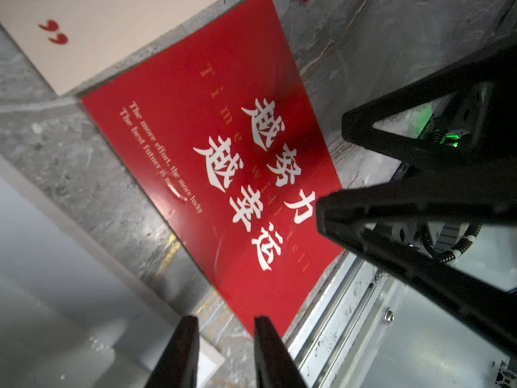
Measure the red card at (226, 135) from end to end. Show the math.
Physical span ≈ 13.9 cm
Endpoints: (174, 46), (315, 283)
Span in pixels = √((315 − 174)² + (283 − 46)²) = 276 px
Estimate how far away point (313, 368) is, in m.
0.16
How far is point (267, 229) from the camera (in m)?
0.13
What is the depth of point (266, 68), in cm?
12.5
